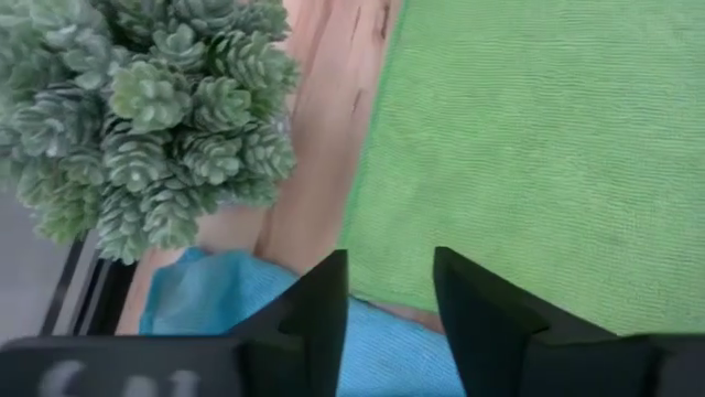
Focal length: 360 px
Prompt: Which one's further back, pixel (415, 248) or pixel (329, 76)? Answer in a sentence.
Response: Pixel (329, 76) is further.

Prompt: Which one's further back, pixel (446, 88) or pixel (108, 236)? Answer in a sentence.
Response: Pixel (446, 88) is further.

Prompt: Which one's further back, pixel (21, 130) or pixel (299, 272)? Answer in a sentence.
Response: Pixel (299, 272) is further.

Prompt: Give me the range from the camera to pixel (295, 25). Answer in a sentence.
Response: The camera is 262 millimeters from pixel (295, 25).

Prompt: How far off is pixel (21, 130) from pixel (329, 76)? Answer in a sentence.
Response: It's about 167 millimeters.

